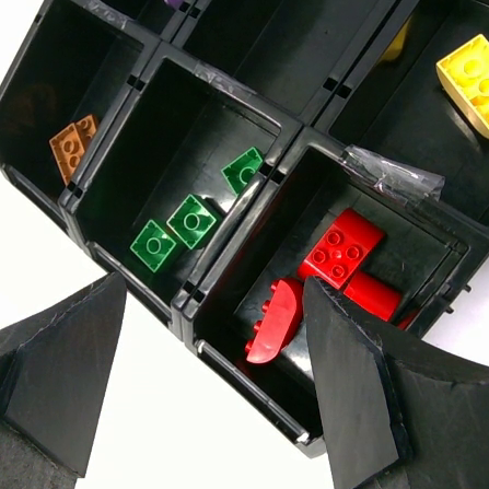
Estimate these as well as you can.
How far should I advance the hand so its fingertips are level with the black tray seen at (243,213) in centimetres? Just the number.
9.6
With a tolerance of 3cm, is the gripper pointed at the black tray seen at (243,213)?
Nope.
